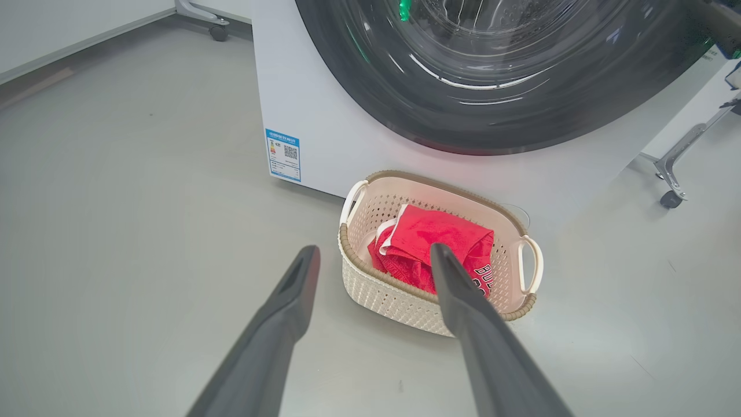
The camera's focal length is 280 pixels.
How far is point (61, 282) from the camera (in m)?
0.340
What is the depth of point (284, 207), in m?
0.526
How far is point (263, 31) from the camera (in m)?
0.365
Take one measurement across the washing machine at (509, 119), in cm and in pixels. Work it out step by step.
True size ≈ 55.7 cm
Edges: (263, 119), (670, 119)
Apparent size = 670 − 263 = 407 px
